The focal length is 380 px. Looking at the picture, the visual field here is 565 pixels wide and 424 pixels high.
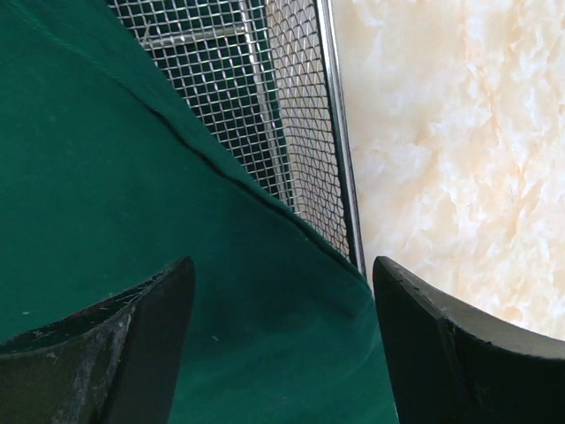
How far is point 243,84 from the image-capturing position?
20.6 cm

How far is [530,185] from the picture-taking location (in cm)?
27.9

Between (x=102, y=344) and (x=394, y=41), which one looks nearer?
(x=102, y=344)

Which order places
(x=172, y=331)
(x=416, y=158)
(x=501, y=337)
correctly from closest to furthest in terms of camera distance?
(x=501, y=337) → (x=172, y=331) → (x=416, y=158)

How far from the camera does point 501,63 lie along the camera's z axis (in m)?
0.24

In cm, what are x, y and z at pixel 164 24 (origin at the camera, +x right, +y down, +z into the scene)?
(-5.7, -9.1, 18.7)

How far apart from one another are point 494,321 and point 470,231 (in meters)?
0.21

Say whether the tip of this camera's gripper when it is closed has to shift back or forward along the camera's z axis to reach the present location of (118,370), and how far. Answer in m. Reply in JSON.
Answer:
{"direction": "back", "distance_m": 0.065}

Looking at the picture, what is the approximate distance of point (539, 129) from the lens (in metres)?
0.27

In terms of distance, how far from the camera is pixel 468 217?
271 millimetres

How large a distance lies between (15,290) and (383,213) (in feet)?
0.67

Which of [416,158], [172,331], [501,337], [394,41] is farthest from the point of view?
[416,158]

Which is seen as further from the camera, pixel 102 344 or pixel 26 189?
pixel 26 189

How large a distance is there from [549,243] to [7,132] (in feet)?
1.19

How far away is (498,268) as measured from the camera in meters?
0.29

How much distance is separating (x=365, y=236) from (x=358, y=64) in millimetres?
107

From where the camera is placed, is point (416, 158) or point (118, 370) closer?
point (118, 370)

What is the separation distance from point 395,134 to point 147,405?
0.657 feet

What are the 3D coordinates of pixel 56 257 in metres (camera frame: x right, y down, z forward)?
(-0.101, 0.020, 0.173)

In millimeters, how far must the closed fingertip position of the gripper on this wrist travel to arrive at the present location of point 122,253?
80

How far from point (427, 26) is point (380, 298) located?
176 millimetres

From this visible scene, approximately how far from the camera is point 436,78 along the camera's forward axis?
23.5 centimetres

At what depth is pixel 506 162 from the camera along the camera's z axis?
0.27m

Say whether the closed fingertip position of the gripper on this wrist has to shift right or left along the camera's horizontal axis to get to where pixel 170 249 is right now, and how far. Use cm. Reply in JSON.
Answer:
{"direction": "left", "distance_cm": 5.2}

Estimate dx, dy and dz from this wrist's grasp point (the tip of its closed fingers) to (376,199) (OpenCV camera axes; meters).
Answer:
(0.061, -0.030, 0.097)

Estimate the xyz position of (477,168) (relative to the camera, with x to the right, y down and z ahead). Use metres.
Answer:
(0.136, -0.030, 0.261)

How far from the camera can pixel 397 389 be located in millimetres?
113
